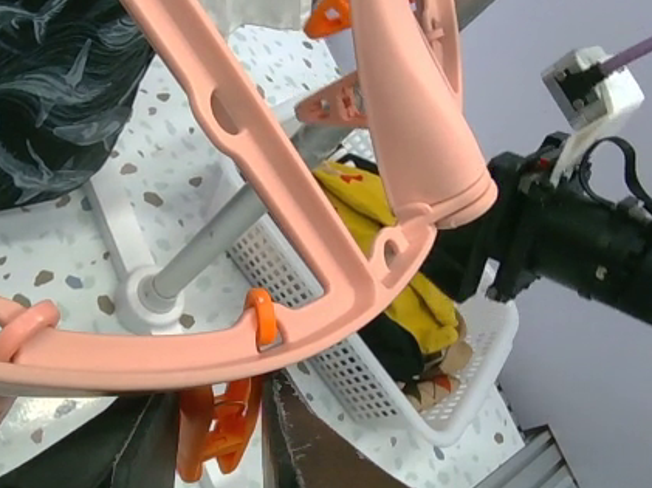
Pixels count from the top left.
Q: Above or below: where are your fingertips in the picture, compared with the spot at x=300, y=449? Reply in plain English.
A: The fingertips appear above the spot at x=300, y=449 in the picture.
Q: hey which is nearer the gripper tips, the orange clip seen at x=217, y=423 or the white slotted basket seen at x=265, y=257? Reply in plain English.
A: The orange clip sits closer.
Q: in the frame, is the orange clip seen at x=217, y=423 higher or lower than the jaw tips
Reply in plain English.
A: In the frame, the orange clip seen at x=217, y=423 appears lower than the jaw tips.
